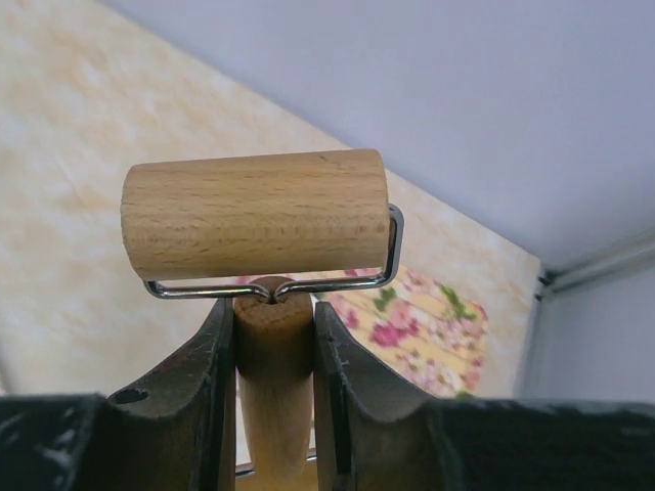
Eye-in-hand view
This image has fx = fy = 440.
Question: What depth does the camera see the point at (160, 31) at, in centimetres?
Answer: 56.6 cm

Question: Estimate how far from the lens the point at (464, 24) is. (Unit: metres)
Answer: 0.422 m

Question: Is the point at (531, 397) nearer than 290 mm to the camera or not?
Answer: No

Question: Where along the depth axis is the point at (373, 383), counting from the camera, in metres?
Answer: 0.082 m

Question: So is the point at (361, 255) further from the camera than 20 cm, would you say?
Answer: No

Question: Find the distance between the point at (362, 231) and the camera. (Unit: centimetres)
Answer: 10.6 cm

